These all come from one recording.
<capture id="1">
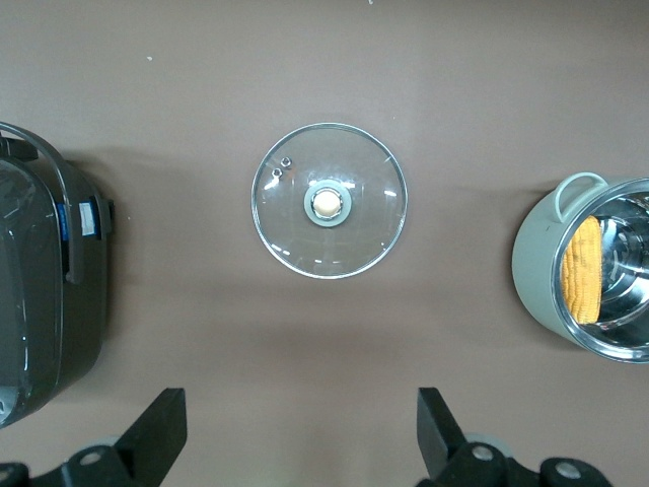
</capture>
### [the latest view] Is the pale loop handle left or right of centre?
Right.

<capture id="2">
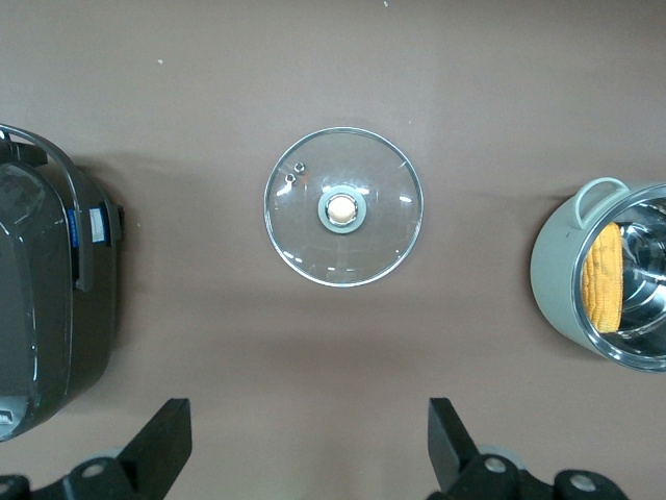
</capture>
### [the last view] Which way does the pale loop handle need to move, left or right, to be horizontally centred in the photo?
Left.

